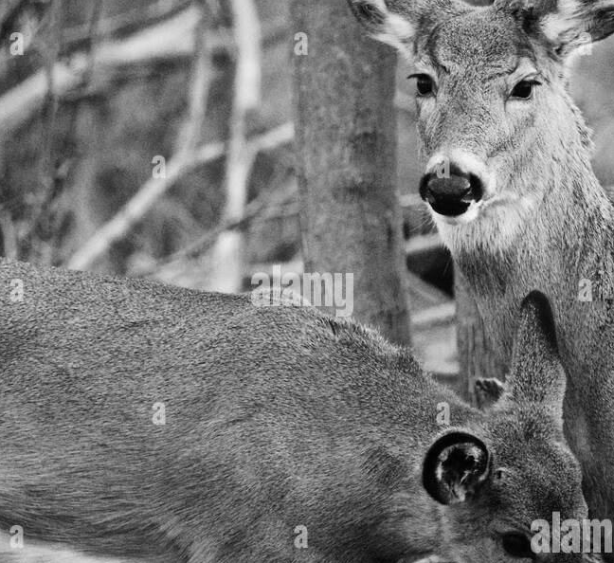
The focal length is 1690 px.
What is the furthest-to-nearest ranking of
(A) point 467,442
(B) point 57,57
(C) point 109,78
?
(C) point 109,78 → (B) point 57,57 → (A) point 467,442

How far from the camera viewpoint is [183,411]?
326 inches

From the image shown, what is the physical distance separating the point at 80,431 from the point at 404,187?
12582mm

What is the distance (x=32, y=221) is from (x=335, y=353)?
20.0ft

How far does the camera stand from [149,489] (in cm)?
823

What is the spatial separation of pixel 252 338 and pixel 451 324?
437 centimetres

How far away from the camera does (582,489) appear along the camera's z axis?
26.2 ft

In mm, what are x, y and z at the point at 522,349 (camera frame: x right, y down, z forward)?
(1031, 324, 8075)

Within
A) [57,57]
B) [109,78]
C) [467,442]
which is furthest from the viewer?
[109,78]

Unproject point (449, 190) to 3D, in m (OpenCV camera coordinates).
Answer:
(0.67, -0.42, 7.95)

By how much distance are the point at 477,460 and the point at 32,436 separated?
7.13 feet

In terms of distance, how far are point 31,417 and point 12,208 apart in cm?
769

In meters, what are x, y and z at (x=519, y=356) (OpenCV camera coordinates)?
(1.02, 0.36, 8.10)

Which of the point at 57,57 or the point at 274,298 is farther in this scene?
the point at 57,57

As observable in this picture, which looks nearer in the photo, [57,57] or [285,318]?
[285,318]

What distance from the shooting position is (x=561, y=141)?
859 centimetres

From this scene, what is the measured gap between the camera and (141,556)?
8294 mm

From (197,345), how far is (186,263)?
7518 millimetres

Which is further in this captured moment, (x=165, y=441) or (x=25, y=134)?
(x=25, y=134)

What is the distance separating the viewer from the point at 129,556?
8.30 meters

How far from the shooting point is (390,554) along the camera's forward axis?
327 inches

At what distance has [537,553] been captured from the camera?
7857 millimetres

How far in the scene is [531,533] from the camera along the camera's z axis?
7825 mm
